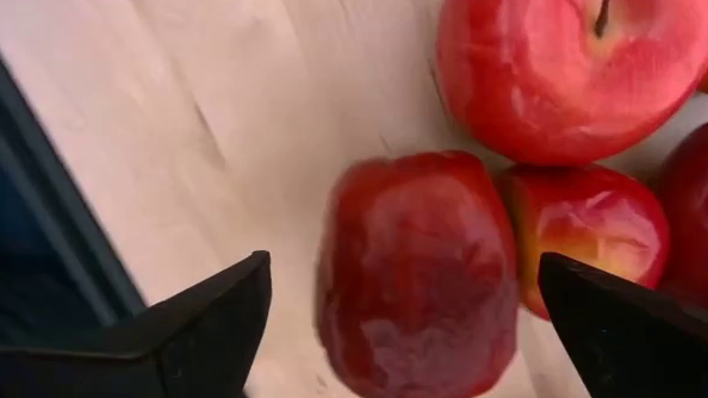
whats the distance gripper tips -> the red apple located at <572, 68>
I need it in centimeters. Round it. The fingertips are 7 cm from the red apple located at <572, 68>.
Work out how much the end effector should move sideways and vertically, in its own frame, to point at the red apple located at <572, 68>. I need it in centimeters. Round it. The sideways and vertical offset from the gripper's axis to the red apple located at <572, 68> is 4 cm right and 5 cm up.
